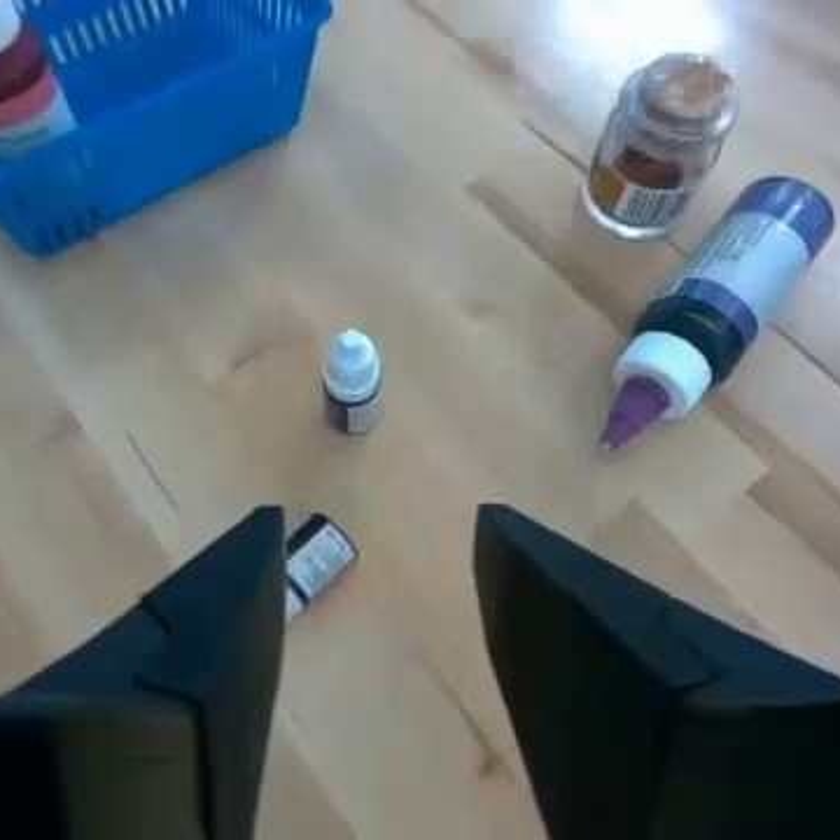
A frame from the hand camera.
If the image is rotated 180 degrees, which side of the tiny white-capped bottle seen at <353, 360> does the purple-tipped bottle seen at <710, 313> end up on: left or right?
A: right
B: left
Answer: B: left
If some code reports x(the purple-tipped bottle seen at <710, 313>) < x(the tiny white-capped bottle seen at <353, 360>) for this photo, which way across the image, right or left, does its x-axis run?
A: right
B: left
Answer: B: left
